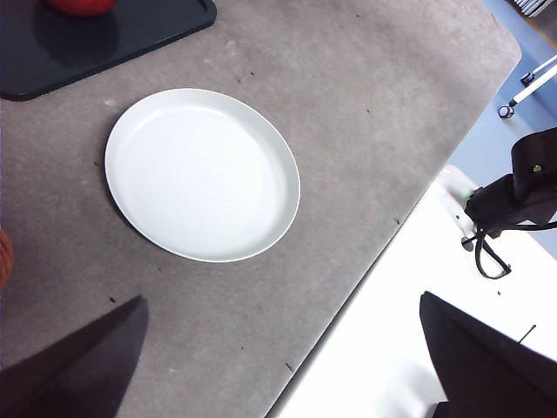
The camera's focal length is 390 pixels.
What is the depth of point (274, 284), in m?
0.38
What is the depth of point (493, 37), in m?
0.80
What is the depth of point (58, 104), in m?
0.36
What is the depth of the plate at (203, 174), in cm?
36.1
